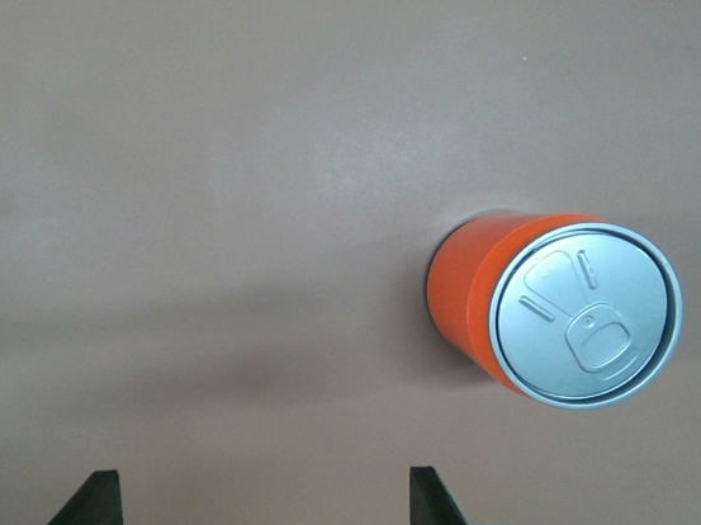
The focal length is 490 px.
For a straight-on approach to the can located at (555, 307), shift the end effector 236 millimetres to the right and 20 millimetres up.
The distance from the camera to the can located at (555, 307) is 423 millimetres.
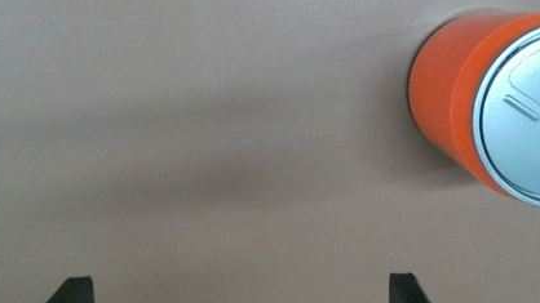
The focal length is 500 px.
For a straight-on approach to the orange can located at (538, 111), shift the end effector 237 millimetres to the right and 19 millimetres up.
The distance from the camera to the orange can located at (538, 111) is 424 millimetres.
